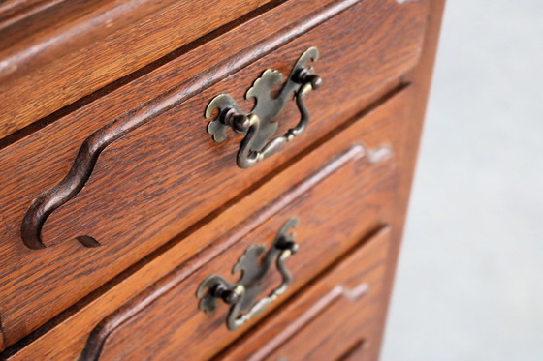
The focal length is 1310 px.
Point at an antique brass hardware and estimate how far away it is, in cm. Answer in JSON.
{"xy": [265, 111], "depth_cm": 81.7}
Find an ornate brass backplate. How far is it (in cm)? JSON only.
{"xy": [250, 280], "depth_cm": 92.1}
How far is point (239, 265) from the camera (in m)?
0.895
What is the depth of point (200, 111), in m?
0.774
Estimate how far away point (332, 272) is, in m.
1.010
